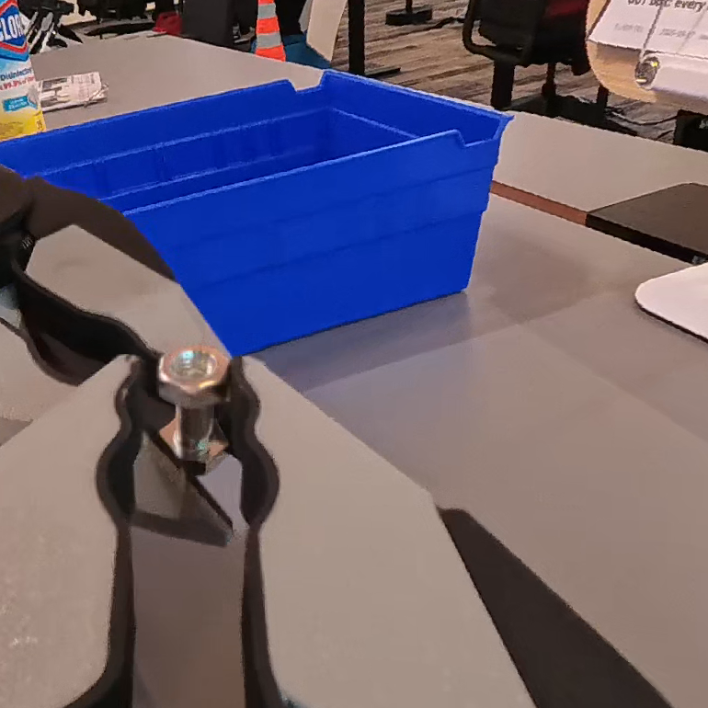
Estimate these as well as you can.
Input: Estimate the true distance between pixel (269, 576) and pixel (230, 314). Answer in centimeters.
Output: around 33.7 cm
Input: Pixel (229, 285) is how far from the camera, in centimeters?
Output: around 39.7 cm
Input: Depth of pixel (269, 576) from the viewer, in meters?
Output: around 0.082 m
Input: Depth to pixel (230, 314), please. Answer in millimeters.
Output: around 409 mm
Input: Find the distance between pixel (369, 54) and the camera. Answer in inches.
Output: around 208.2 in
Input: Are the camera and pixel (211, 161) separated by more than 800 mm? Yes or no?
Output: no
